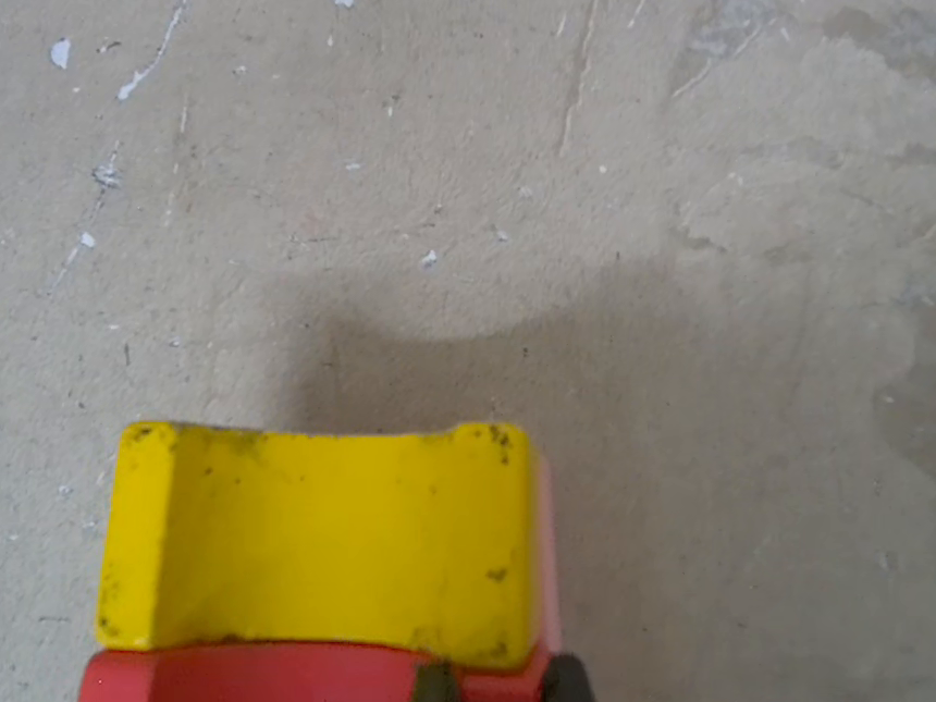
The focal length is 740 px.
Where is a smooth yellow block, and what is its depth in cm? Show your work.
Location: (273, 536)
Opposite edges: (107, 534), (532, 548)
Size in pixels = √((532 − 107)² + (548 − 534)²) = 425 px
True size ≈ 5.8 cm
Depth = focal length × true size ÷ size in pixels = 740 × 5.8 ÷ 425 = 10.1 cm
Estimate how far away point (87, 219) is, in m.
0.165
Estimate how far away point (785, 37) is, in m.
0.154
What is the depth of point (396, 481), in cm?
10.5
